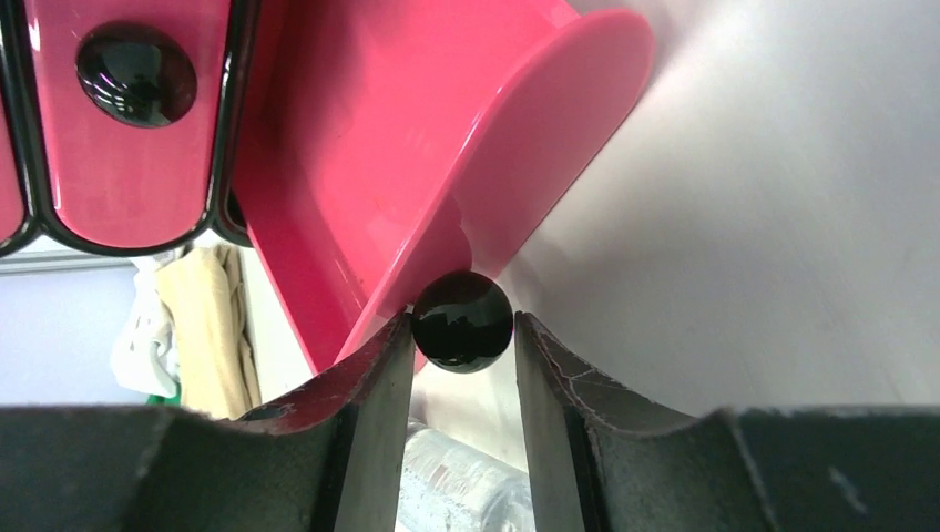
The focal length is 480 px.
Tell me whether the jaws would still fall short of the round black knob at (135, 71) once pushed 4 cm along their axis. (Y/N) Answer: Y
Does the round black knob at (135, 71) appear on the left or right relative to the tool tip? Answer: left
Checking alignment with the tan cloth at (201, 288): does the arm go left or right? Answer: left
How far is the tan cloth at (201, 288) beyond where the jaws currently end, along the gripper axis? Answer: 16.9 cm
